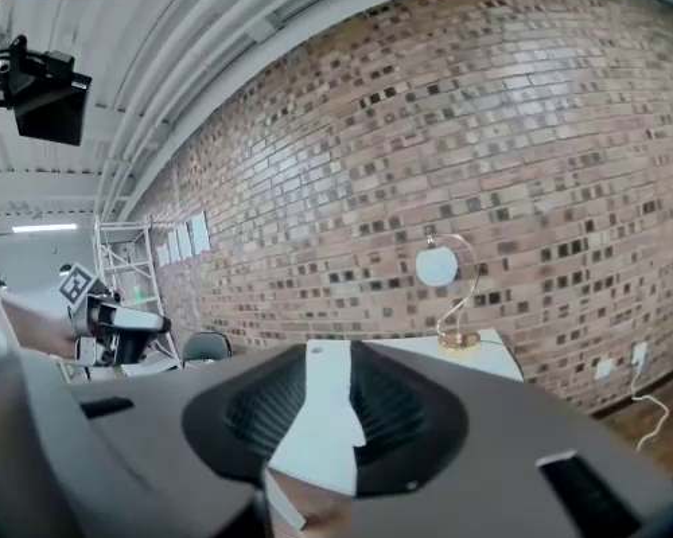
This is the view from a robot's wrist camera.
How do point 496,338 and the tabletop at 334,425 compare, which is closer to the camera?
The tabletop at 334,425 is in front.
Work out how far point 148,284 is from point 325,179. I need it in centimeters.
It comes to 268.9 centimeters.
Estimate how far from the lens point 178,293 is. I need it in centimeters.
That's 173.7 centimeters.
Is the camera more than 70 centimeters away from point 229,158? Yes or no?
yes
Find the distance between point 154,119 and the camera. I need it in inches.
I'd estimate 43.1 inches.
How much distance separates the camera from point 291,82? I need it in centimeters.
The camera is 83.0 centimeters from point 291,82.
